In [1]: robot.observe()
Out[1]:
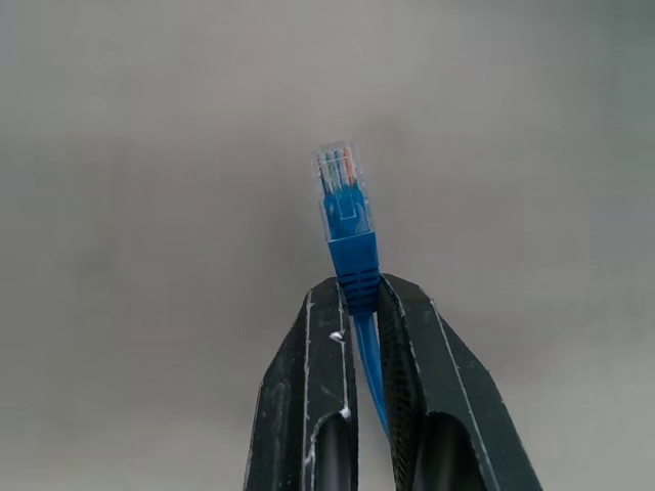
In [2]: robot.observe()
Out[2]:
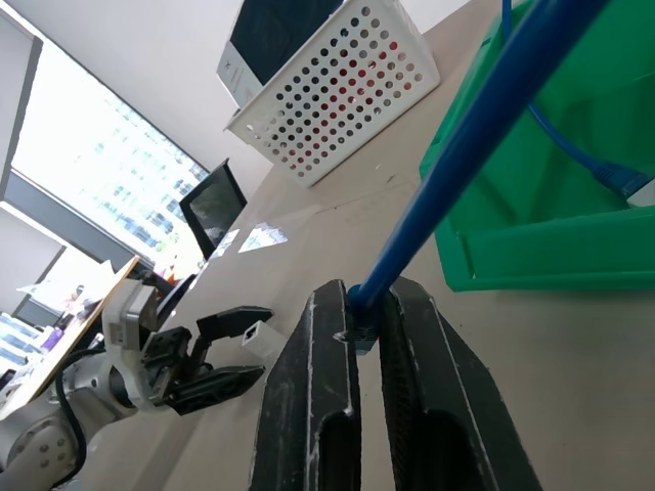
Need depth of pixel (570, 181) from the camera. 21.2 cm
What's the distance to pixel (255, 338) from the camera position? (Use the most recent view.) 30.6 cm
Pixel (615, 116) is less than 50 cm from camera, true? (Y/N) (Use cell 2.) Y
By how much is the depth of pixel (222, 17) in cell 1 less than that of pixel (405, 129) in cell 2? 32.7 cm
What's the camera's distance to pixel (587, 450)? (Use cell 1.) 11.1 cm
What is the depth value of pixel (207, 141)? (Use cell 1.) 10.6 cm
